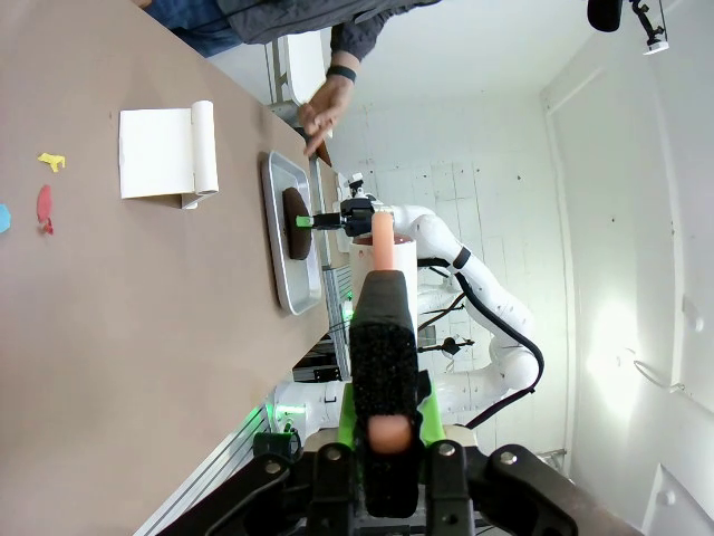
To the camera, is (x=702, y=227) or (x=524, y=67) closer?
(x=702, y=227)

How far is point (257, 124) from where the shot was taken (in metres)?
0.813

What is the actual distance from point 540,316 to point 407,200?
5.658 ft

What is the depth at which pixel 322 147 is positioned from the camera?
12.068 feet

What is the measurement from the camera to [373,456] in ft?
0.368

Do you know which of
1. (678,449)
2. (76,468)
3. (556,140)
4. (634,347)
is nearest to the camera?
(76,468)

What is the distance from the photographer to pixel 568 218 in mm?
3453

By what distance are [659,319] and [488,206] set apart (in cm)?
195.4

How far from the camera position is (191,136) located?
16.49 inches

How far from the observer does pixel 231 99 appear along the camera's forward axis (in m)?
0.683

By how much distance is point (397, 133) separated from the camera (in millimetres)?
3723

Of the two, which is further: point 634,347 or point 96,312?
point 634,347

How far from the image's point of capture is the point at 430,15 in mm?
2160

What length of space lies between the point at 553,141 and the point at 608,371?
2.164 meters

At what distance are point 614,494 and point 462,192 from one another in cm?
313.2

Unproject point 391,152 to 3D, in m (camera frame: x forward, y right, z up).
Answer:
(3.759, 0.328, 1.163)

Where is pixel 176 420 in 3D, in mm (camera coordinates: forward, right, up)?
(433, -216, -176)

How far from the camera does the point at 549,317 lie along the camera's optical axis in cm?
366.0

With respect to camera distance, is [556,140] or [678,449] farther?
[556,140]

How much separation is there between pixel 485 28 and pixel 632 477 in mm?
3505

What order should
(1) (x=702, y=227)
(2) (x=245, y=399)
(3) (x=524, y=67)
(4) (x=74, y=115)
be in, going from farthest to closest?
(3) (x=524, y=67)
(1) (x=702, y=227)
(2) (x=245, y=399)
(4) (x=74, y=115)

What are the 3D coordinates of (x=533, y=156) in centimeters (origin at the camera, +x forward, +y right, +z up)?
(354.2, 170.3, 112.5)

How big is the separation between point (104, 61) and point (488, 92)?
371.8 cm
